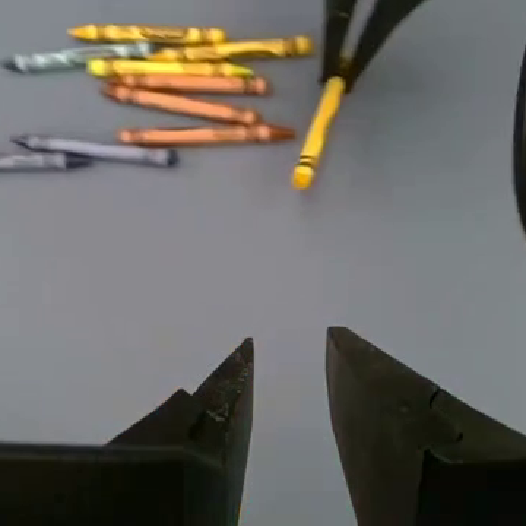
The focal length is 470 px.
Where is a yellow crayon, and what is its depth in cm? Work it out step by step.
Location: (303, 180)
Edges: (298, 189), (338, 78)
Apparent size = √((338 − 298)² + (189 − 78)²) = 118 px
Physical size ≈ 6.1 cm
Depth = focal length × physical size / apparent size = 470 × 6.1 / 118 = 24.3 cm
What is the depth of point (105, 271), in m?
0.232
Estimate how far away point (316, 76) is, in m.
0.255
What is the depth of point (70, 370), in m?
0.219
